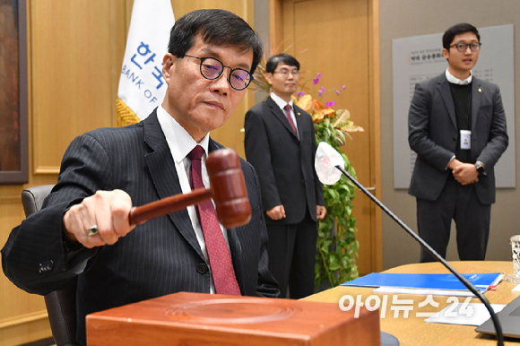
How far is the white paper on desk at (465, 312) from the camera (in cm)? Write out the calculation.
Edge pixels: (424, 321), (505, 304)
Actual size ≈ 16.0 cm
Size in pixels = √((505 − 424)² + (321 − 304)²) = 83 px
Focal length ≈ 510 px
Depth = focal length × actual size ÷ size in pixels = 510 × 16.0 ÷ 83 = 98.3 cm
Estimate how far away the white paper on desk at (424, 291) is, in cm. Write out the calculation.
Edge pixels: (373, 289), (473, 293)
Actual size ≈ 23.9 cm
Size in pixels = √((473 − 373)² + (293 − 289)²) = 100 px
Depth = focal length × actual size ÷ size in pixels = 510 × 23.9 ÷ 100 = 121.9 cm
